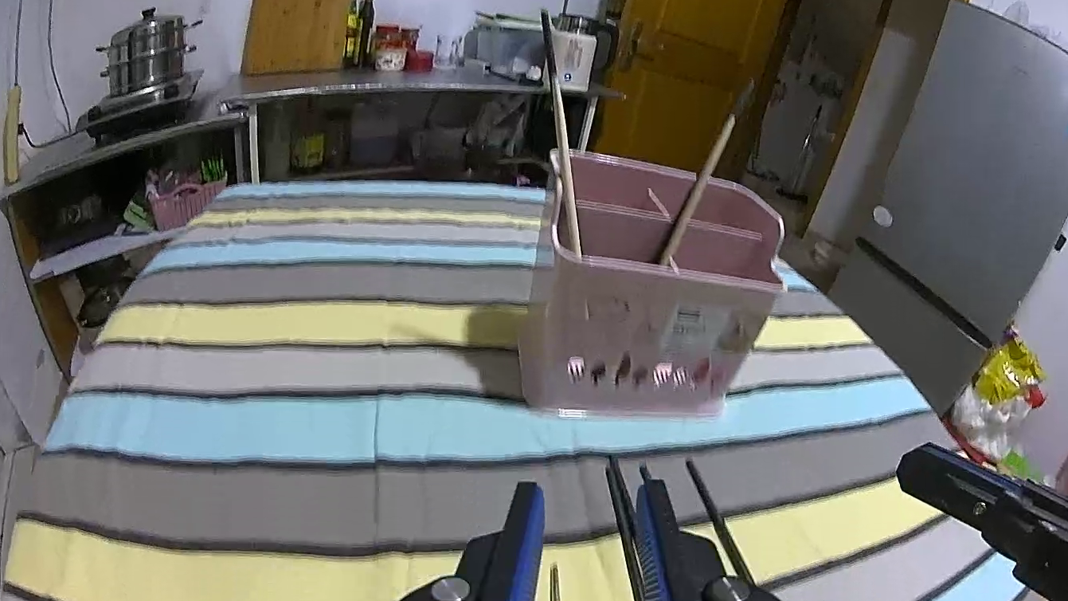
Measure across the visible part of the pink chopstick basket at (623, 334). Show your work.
True size ~ 16.9 cm
Edge pixels: (633, 413), (677, 170)
Apparent size = sqrt((677 - 633)**2 + (413 - 170)**2) = 247 px
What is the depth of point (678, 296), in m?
0.266
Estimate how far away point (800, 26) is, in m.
2.744
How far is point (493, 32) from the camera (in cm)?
127.3
